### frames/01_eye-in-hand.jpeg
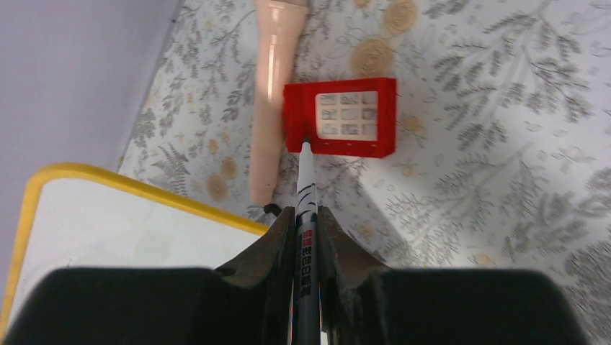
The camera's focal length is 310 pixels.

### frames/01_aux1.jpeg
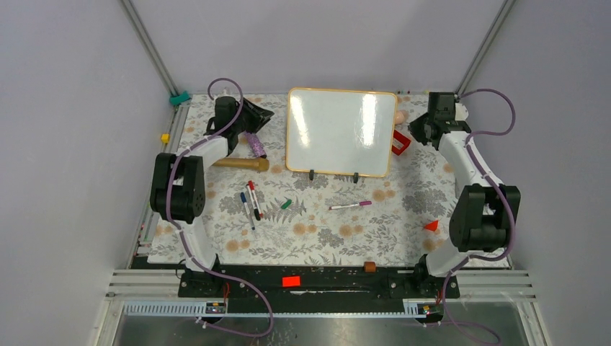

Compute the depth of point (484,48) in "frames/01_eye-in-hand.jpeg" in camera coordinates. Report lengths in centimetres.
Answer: 22.7 cm
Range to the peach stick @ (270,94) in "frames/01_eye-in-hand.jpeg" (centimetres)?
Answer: 29.8 cm
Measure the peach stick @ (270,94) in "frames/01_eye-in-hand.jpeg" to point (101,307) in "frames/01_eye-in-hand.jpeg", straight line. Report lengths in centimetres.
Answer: 28.3 cm
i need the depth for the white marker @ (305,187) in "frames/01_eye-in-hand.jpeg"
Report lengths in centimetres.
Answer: 15.2 cm
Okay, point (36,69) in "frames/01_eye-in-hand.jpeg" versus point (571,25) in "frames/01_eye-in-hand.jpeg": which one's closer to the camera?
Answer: point (571,25) in "frames/01_eye-in-hand.jpeg"
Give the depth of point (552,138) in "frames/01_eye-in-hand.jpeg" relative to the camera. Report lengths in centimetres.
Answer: 21.8 cm
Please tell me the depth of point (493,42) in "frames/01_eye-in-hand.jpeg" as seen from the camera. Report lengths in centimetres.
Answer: 22.3 cm
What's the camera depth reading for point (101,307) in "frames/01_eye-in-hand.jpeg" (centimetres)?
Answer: 3.2 cm
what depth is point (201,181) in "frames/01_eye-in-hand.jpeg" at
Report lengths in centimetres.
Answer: 43.8 cm
